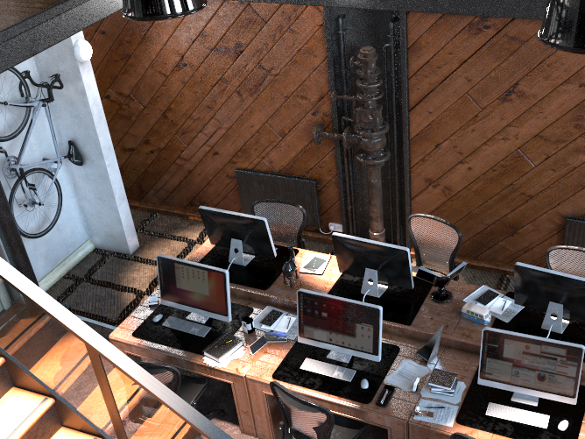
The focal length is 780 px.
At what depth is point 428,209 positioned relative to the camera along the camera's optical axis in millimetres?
8162

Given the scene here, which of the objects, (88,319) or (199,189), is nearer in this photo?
(88,319)

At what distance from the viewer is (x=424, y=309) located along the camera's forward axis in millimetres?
6582

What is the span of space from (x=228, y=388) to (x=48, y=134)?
3.45 m

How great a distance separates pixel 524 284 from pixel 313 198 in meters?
3.10

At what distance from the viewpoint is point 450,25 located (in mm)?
7021

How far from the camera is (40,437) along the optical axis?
428cm

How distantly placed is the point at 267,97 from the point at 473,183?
235 centimetres

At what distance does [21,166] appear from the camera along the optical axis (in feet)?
26.1

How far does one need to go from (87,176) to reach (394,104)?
350 cm

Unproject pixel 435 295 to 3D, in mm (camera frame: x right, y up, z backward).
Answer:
(1247, -663, -6676)

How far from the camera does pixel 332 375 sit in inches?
236

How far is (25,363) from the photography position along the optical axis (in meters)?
4.26

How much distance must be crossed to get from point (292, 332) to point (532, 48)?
3.25m

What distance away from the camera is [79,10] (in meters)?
6.85

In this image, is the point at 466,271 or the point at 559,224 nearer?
the point at 559,224

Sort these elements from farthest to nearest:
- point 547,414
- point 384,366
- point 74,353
1. point 384,366
2. point 547,414
3. point 74,353

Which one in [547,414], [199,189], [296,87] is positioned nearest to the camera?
[547,414]

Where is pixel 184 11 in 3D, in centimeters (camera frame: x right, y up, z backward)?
(-54, 104, -402)

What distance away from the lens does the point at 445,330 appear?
6322mm

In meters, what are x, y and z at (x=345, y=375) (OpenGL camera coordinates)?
(0.41, -1.21, -5.99)

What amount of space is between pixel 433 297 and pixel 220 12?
3.65 meters

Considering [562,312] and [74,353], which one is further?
[562,312]
